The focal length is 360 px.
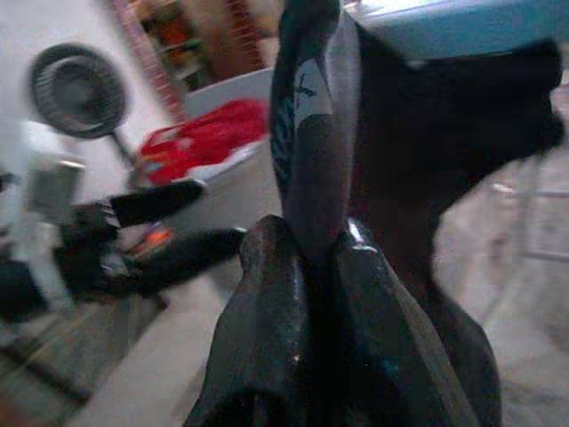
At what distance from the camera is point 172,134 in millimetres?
774

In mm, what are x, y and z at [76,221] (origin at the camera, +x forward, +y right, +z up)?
(223, -130, -7)

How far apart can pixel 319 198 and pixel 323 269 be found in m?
0.01

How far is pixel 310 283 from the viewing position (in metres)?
0.07

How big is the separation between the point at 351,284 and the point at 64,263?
20.2 centimetres

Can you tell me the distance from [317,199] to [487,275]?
102.4 centimetres

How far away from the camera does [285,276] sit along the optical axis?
6.4 cm

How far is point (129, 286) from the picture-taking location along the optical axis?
22.7 cm

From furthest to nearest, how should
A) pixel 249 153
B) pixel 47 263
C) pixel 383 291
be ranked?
pixel 249 153 > pixel 47 263 > pixel 383 291

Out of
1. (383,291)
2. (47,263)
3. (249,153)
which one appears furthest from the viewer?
(249,153)

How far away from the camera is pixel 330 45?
0.09m

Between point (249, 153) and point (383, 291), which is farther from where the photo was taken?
point (249, 153)

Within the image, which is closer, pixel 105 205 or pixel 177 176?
pixel 105 205

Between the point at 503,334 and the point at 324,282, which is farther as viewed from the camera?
the point at 503,334

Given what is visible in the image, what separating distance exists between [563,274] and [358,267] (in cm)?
106.9

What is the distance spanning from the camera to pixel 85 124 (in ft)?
3.22

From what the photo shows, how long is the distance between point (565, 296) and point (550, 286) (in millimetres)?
34

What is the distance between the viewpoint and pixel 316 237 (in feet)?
0.24

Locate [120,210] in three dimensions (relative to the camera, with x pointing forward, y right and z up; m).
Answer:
(0.266, -0.122, 0.000)

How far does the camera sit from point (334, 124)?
78 millimetres

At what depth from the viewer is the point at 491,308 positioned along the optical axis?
885 mm

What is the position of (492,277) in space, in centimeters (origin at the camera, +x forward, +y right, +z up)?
(92.5, 54.2, -17.5)
